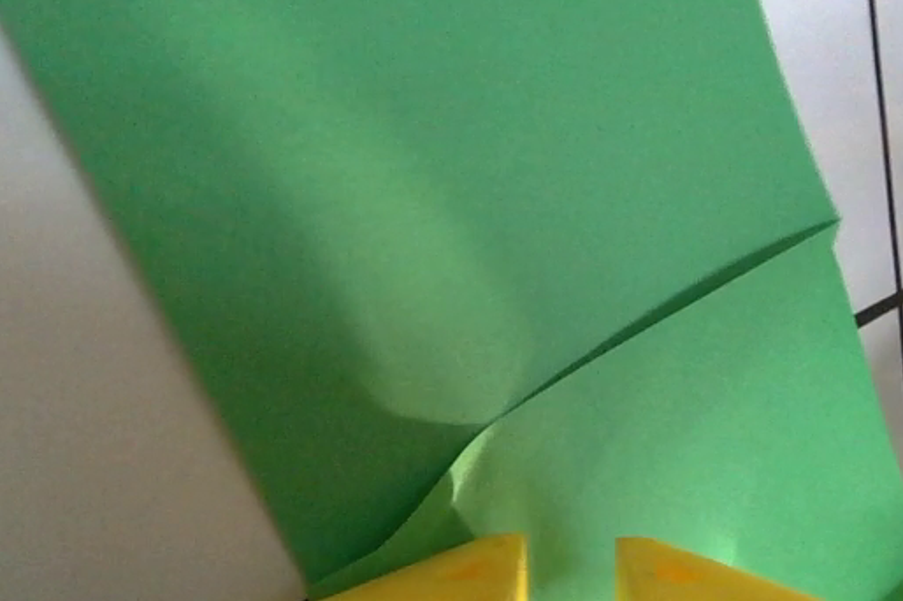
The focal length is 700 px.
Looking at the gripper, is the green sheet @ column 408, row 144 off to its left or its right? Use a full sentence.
With the gripper as reference, the green sheet @ column 408, row 144 sits to the left.
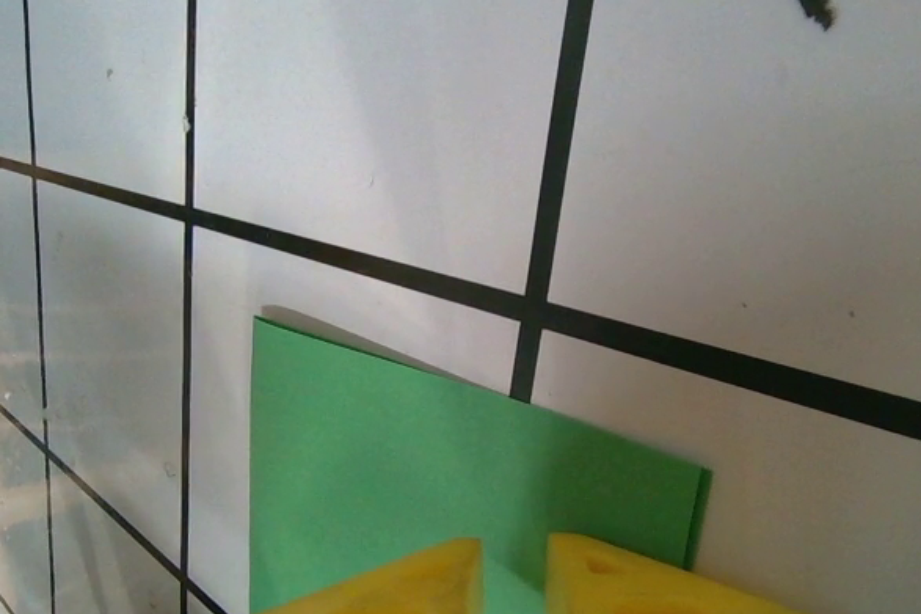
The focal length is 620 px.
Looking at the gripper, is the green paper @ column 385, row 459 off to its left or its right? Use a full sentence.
With the gripper as reference, the green paper @ column 385, row 459 sits to the left.
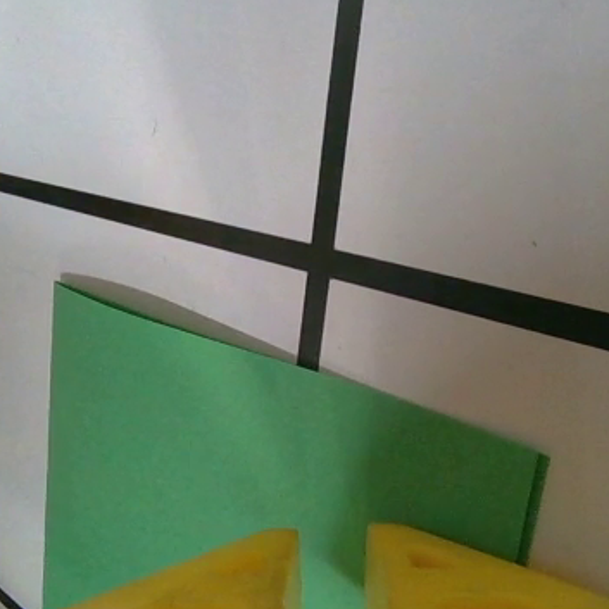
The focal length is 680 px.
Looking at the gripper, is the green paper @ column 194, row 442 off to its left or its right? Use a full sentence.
With the gripper as reference, the green paper @ column 194, row 442 sits to the left.
